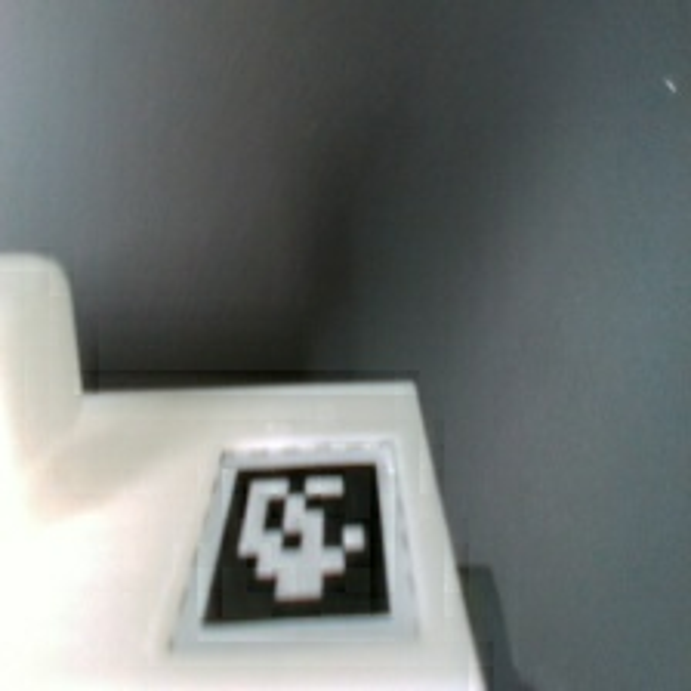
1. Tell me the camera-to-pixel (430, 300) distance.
119 mm
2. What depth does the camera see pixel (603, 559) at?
135 mm
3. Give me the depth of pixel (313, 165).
112 mm
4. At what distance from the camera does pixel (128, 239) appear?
112 mm
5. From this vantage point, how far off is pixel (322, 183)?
113 mm
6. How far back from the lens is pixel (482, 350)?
122 mm
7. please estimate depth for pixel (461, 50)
109 mm
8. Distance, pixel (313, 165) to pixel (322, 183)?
3 mm
